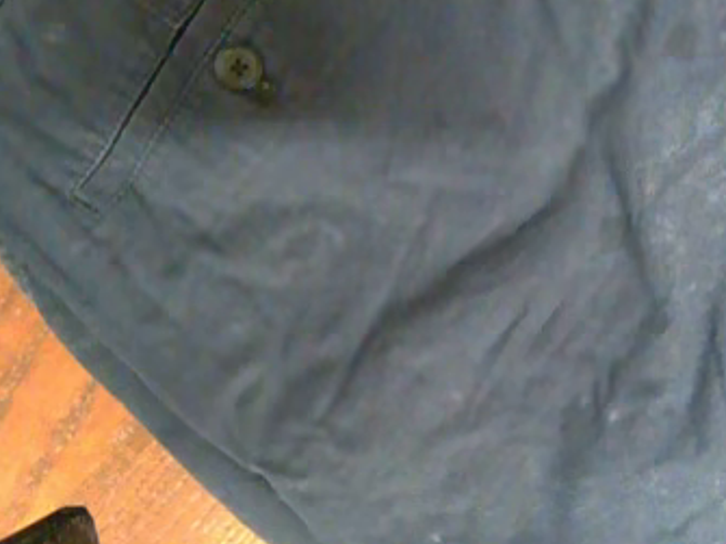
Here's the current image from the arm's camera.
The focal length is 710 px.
**What depth would a depth sensor at the camera report for the surface at (115, 70)? In centimeters, please. Roughly is fine.**
About 25 cm

**Report the depth value at the surface at (14, 159). In centimeters, please. Roughly is fine.**
About 26 cm

**Depth to the surface at (254, 53), please. In centimeters, please. Roughly is fine.**
About 25 cm

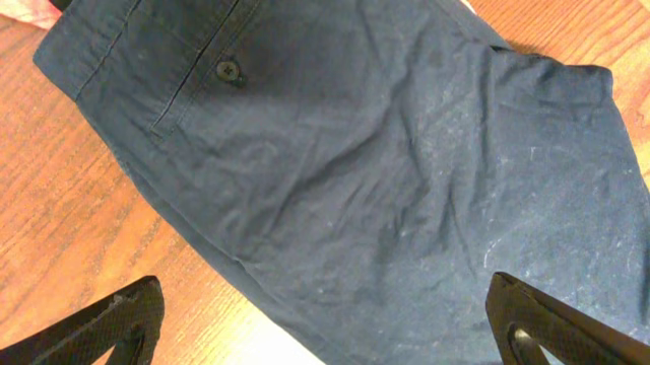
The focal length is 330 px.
**What depth would a depth sensor at the camera report for the surface at (205, 341)? In centimeters, please. Roughly is fine.**
About 26 cm

**Report the depth value at the surface at (332, 22). In centimeters, please. Roughly is fine.**
About 23 cm

**Depth to the surface at (455, 252), please. In centimeters, please. Roughly is fine.**
About 25 cm

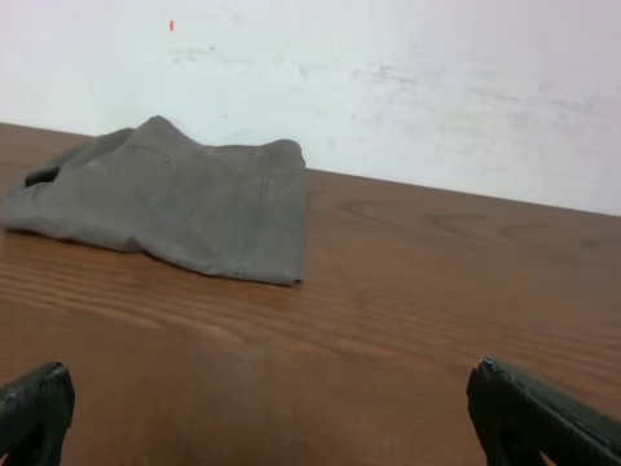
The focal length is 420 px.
**What depth would a depth sensor at the camera report for the surface at (406, 300)? In centimeters, please. Roughly is fine.**
About 40 cm

**Report the depth value at the surface at (428, 187). In centimeters, please. Roughly is fine.**
About 63 cm

**Depth to the surface at (230, 118), please. In centimeters, please. Roughly is fine.**
About 58 cm

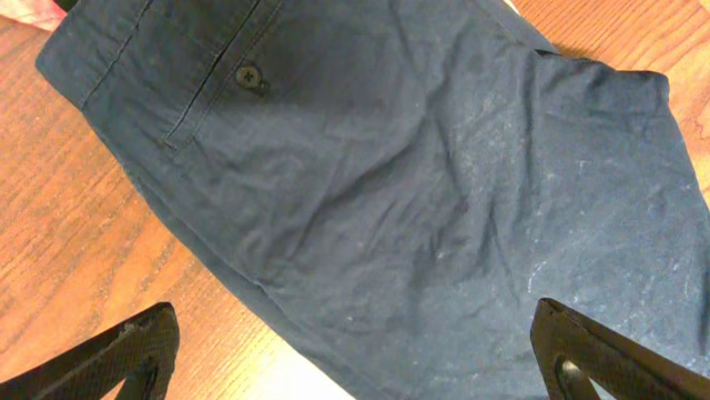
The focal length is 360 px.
**What depth would a depth sensor at the camera report for the surface at (620, 205)? In centimeters, please. Roughly is fine.**
About 26 cm

**Report the depth value at the surface at (312, 198). In centimeters, please. Roughly is fine.**
About 25 cm

**Depth to the surface at (553, 182), please. In centimeters, please. Roughly is fine.**
About 25 cm

